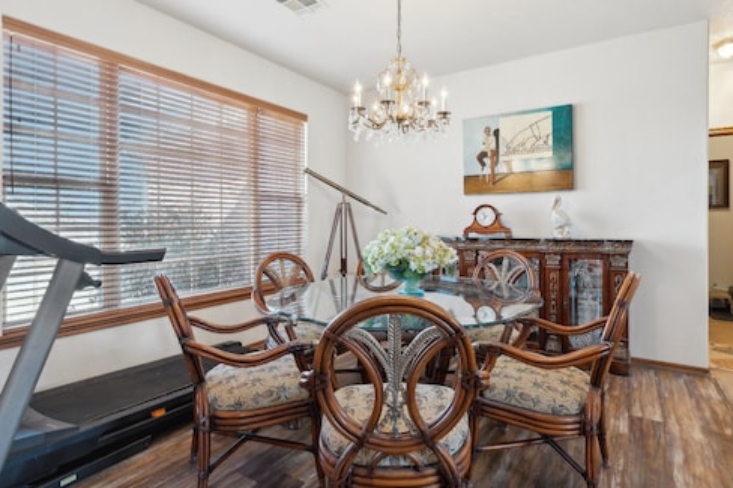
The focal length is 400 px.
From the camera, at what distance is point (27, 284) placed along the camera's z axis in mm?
2430

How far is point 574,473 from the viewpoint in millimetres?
1904

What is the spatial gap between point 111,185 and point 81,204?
0.22 metres

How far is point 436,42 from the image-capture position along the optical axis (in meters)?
3.34

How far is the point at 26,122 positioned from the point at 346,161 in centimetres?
294

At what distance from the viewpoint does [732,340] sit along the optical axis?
3807mm

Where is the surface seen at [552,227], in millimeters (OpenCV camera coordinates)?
(1685, -156, 3525)

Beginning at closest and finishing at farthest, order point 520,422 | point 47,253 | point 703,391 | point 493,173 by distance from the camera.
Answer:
1. point 47,253
2. point 520,422
3. point 703,391
4. point 493,173

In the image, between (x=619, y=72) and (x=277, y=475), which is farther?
(x=619, y=72)

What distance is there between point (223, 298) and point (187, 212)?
76 centimetres

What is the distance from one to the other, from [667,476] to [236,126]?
12.2 feet

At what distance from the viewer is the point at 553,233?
11.4 ft

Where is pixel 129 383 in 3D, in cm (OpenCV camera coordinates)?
(-139, 82, 255)

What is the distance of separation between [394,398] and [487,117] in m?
3.16

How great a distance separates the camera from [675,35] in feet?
9.54

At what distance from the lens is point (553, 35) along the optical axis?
10.3 feet

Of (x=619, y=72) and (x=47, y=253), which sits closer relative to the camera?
(x=47, y=253)

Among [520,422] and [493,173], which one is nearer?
[520,422]

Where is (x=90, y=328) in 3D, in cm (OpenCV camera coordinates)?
(-170, 51, 268)

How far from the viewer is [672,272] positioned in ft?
9.97

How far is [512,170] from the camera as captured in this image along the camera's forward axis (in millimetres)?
3674

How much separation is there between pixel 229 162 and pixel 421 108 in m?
1.88

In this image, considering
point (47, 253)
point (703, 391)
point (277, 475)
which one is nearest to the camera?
point (47, 253)
